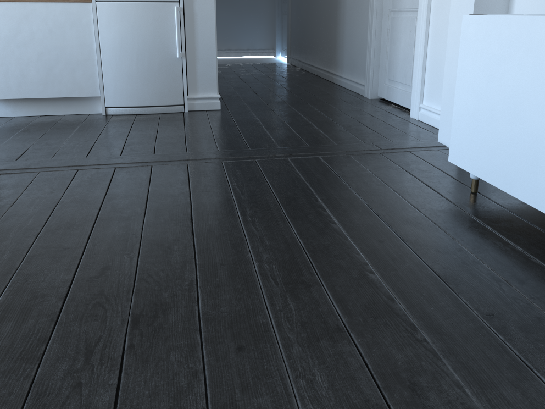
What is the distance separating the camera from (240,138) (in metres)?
2.91

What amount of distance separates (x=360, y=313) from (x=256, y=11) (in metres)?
7.68

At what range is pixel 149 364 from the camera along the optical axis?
1102 millimetres

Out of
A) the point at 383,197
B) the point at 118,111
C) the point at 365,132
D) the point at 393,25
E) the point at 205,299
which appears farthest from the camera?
the point at 393,25

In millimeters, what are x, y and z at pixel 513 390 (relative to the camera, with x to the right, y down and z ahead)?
(489, 373, 1030)

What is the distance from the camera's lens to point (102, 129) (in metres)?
3.13

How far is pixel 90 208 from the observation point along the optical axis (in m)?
1.91

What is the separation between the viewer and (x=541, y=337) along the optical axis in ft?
3.88

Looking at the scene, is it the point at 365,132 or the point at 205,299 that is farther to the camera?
the point at 365,132

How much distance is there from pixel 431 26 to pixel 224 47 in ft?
18.4

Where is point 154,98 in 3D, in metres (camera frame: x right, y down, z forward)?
(-0.88, -0.79, 3.55)

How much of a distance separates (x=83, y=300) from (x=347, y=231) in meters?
0.87

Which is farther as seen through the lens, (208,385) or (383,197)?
(383,197)

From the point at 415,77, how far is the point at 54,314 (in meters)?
2.87

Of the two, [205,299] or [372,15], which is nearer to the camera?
[205,299]

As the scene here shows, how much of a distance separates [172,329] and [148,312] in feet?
0.34

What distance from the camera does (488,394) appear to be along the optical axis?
1020mm

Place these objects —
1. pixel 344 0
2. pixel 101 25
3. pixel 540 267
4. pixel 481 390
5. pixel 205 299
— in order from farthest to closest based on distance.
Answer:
1. pixel 344 0
2. pixel 101 25
3. pixel 540 267
4. pixel 205 299
5. pixel 481 390

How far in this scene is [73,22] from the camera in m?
3.28

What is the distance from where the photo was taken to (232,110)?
3.74 meters

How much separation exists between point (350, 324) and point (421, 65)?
2530mm

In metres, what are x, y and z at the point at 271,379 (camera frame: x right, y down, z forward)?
(0.00, 0.36, 1.06)

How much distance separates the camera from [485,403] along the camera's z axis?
1.00 meters
